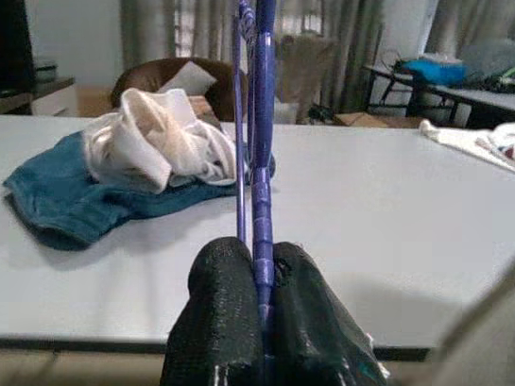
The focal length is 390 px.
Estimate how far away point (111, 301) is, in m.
0.310
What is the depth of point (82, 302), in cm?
30.9
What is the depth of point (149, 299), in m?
0.312
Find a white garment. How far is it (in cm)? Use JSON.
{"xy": [145, 146], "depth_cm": 37.0}
